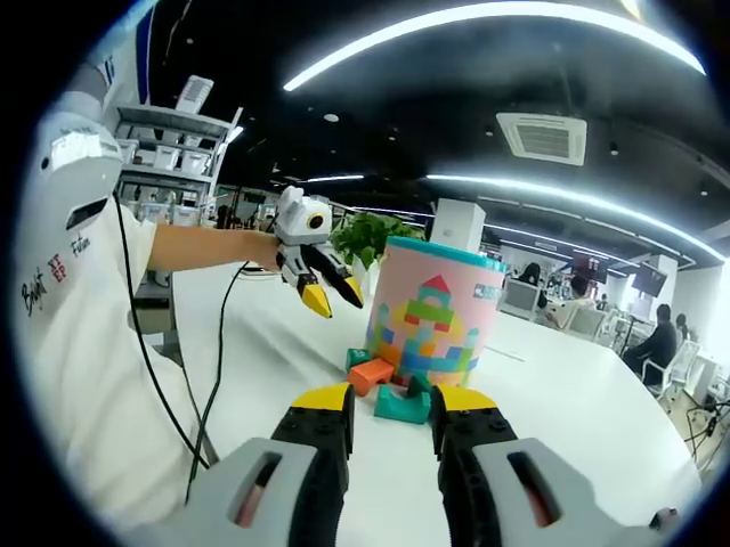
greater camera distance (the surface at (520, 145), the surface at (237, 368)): The surface at (520, 145)
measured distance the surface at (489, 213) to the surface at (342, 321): 586.9 cm
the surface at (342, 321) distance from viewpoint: 53.0 cm
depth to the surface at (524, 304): 236.9 cm
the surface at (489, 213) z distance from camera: 542.7 cm
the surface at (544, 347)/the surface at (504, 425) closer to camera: The surface at (504, 425)
